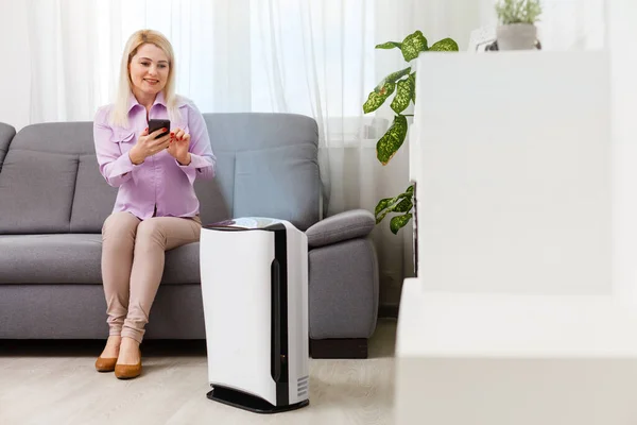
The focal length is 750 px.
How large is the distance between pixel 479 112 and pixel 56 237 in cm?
214

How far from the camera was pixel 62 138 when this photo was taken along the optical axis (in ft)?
11.0

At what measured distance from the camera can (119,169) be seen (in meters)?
2.67

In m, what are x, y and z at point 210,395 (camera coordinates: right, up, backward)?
(-0.31, -0.52, -2.14)

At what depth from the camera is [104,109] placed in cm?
290

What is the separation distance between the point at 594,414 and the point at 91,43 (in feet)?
10.5

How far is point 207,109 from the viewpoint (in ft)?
11.6

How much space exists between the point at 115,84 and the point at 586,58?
2.76m

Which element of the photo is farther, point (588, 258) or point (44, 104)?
point (44, 104)

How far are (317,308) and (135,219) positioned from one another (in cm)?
72

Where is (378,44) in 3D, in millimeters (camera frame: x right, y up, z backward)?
(273, 767, -3430)

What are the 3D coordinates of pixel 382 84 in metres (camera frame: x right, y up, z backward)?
(0.26, 0.52, -3.04)

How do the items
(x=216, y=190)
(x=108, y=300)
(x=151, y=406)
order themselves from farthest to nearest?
(x=216, y=190)
(x=108, y=300)
(x=151, y=406)

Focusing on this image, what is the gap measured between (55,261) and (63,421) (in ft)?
2.78

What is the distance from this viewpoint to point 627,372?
837mm

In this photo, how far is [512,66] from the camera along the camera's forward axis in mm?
1153

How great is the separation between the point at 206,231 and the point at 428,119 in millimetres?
1124

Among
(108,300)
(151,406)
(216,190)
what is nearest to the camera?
(151,406)

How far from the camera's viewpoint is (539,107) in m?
1.16

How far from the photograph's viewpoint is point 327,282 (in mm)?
2660

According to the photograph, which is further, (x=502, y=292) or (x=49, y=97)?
(x=49, y=97)

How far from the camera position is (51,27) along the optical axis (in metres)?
3.58
